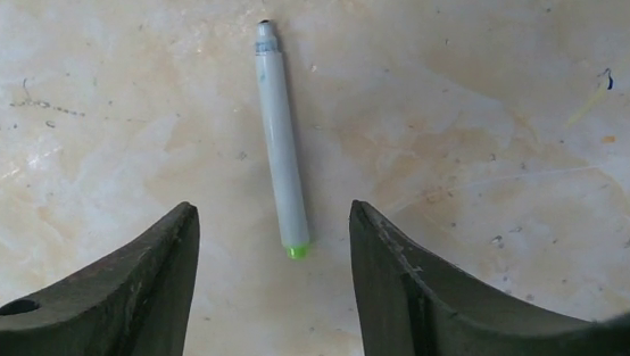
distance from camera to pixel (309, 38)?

Roughly 0.160 m.

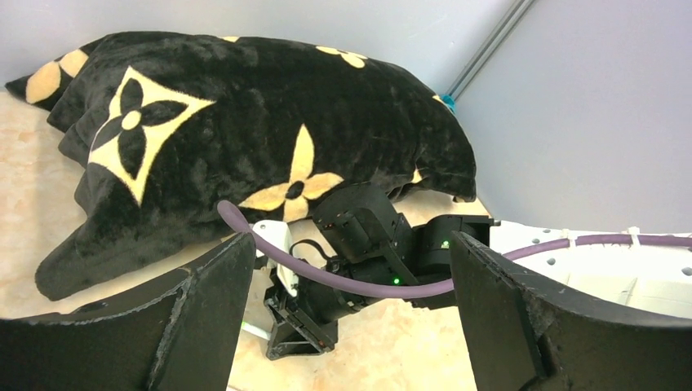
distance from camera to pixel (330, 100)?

Roughly 0.490 m.

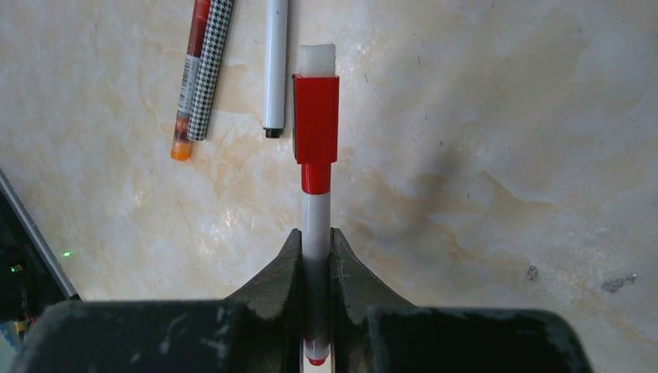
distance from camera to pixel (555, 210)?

Roughly 0.118 m.

